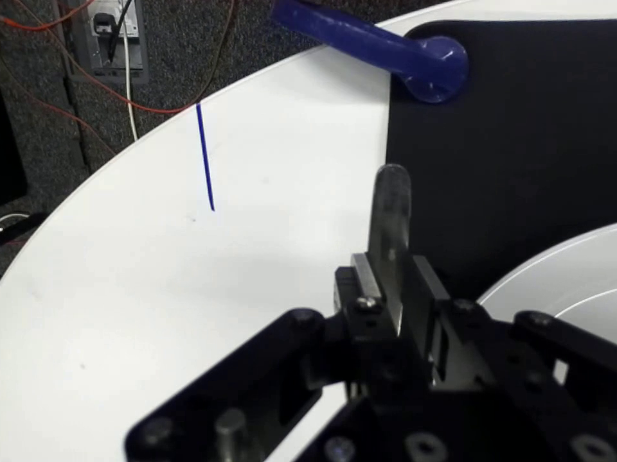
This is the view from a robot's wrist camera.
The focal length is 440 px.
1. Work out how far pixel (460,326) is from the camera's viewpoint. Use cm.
11.6 centimetres.
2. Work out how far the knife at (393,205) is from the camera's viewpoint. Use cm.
16.2 centimetres.
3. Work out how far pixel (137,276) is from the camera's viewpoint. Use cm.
30.6 centimetres.
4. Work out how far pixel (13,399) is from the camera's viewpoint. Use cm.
39.1 centimetres.
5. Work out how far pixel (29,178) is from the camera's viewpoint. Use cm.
117.6 centimetres.
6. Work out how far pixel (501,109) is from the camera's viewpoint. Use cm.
21.7 centimetres.
